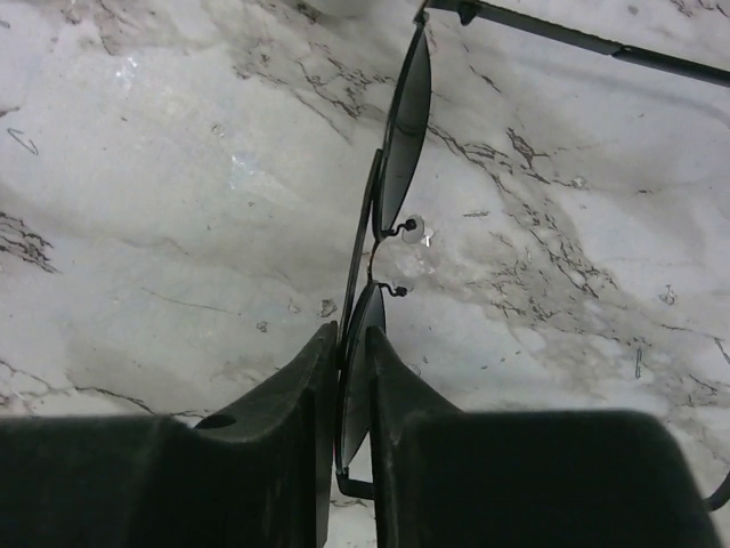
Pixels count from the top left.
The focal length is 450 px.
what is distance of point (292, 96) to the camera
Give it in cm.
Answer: approximately 15.7 cm
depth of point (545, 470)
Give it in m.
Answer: approximately 0.030 m
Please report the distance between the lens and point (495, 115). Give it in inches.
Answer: approximately 6.3 in
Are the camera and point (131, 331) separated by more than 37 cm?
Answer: no
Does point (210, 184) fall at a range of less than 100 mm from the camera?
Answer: no
